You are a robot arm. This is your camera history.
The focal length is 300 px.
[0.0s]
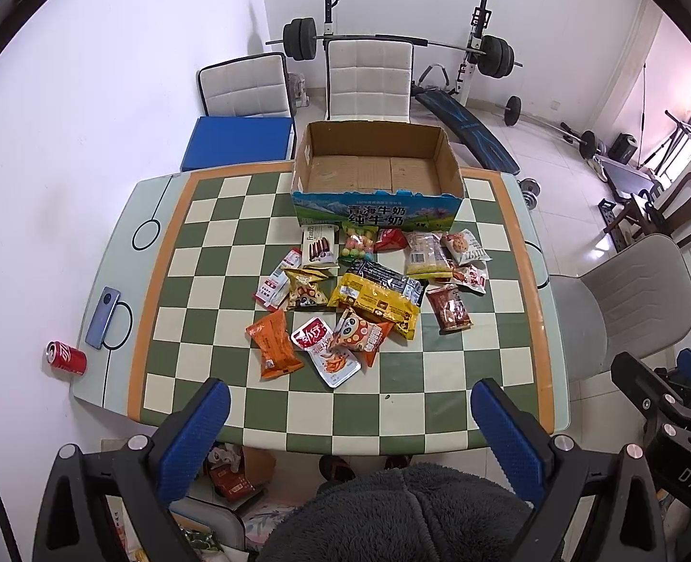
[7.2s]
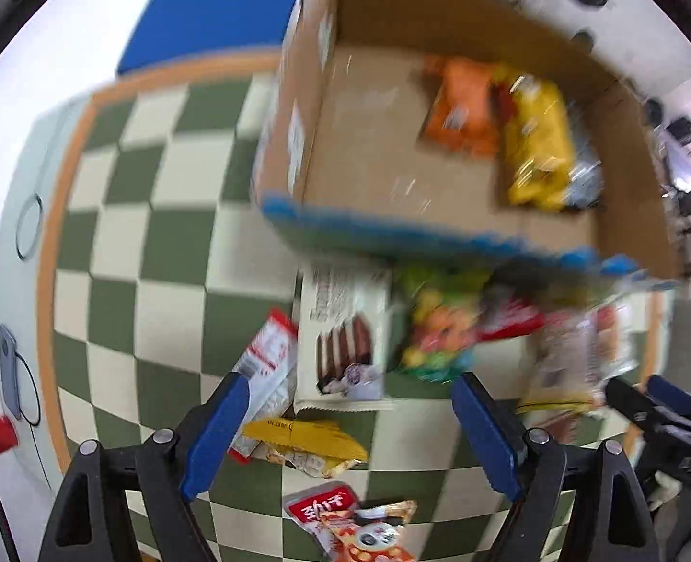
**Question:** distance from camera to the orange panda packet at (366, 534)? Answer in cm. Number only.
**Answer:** 17.5

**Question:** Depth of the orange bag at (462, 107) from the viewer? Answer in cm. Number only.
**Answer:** 19.9

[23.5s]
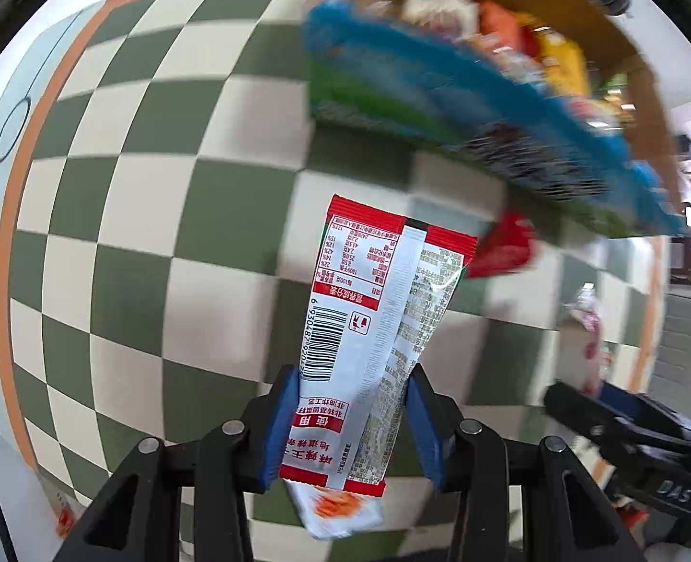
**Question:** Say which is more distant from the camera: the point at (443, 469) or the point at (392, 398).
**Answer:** point at (392, 398)

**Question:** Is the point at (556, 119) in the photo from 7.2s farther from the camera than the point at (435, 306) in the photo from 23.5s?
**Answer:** yes

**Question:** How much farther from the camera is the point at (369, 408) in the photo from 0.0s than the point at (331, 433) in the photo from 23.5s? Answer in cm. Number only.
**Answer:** 37.6

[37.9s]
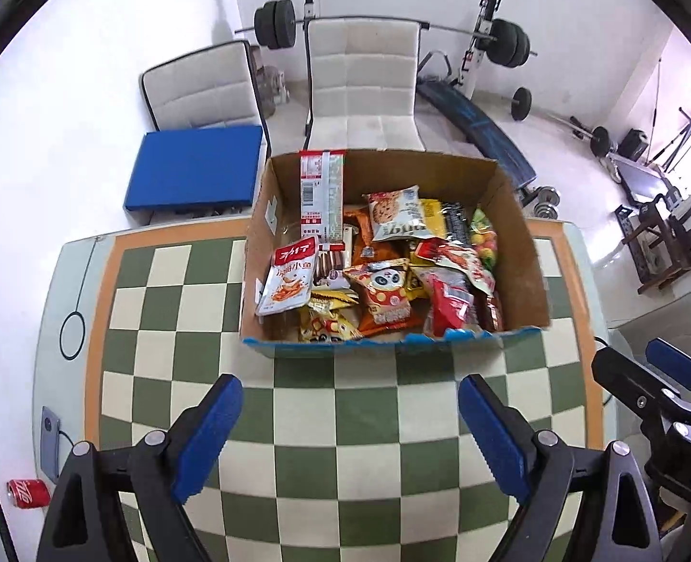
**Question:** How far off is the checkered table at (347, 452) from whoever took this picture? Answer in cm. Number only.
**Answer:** 30.2

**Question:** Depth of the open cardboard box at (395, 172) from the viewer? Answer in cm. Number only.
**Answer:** 37.5

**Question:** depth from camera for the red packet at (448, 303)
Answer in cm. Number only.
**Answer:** 30.4

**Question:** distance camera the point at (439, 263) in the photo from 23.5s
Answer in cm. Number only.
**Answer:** 10.6

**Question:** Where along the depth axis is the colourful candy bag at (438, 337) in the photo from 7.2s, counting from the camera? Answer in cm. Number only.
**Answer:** 20.3

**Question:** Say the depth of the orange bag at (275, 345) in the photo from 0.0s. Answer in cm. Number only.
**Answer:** 50.9

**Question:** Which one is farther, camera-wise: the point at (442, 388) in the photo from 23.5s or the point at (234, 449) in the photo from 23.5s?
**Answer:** point at (442, 388) in the photo from 23.5s

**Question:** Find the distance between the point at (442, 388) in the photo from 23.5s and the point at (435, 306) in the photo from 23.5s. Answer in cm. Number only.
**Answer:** 11.3

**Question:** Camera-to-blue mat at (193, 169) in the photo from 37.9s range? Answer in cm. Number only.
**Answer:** 74.8

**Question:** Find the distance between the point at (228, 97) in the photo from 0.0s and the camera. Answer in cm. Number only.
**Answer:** 104.7

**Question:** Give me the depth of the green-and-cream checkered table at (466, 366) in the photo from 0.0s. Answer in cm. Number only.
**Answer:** 51.3

